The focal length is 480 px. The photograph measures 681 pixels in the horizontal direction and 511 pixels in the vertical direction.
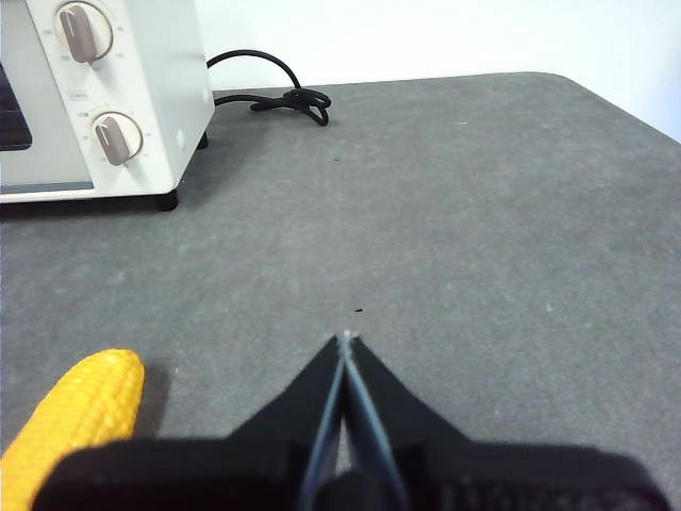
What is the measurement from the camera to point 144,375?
0.25 meters

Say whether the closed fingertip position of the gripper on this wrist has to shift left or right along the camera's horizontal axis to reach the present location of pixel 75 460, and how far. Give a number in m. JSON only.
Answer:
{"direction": "left", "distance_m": 0.031}

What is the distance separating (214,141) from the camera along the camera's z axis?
0.56m

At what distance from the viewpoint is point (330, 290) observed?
0.33 meters

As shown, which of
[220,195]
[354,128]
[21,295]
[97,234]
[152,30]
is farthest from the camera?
[354,128]

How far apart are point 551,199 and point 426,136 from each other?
0.18 metres

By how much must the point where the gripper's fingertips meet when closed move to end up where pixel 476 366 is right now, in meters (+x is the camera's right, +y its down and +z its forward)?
(0.073, 0.038, 0.141)

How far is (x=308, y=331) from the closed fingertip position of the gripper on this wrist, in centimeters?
17.0

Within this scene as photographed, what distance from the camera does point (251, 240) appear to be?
38.7 cm

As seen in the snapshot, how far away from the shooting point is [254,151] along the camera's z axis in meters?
0.54

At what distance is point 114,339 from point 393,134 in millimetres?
387

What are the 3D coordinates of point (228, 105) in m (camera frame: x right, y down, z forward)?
(-0.169, -0.208, 0.673)

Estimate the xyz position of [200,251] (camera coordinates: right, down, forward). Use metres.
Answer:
(-0.116, -0.002, 0.374)

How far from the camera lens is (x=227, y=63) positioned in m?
0.72

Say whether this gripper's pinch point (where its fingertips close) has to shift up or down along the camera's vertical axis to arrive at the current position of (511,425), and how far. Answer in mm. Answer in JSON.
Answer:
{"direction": "down", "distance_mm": 60}

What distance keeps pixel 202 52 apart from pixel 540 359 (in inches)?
17.74

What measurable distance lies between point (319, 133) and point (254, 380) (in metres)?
0.38

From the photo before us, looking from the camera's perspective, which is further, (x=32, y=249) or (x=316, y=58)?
(x=316, y=58)

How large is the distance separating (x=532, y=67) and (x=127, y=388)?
756 millimetres

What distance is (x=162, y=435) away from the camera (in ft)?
0.80

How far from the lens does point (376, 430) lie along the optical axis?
8.5 centimetres

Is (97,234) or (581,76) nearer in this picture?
(97,234)

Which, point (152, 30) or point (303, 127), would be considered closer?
point (152, 30)

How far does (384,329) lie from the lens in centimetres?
30.1

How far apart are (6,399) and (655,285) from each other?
405mm

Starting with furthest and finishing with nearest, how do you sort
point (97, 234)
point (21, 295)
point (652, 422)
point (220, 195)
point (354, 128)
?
1. point (354, 128)
2. point (220, 195)
3. point (97, 234)
4. point (21, 295)
5. point (652, 422)

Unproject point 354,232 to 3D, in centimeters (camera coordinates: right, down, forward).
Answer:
(0.5, -1.8, 39.3)
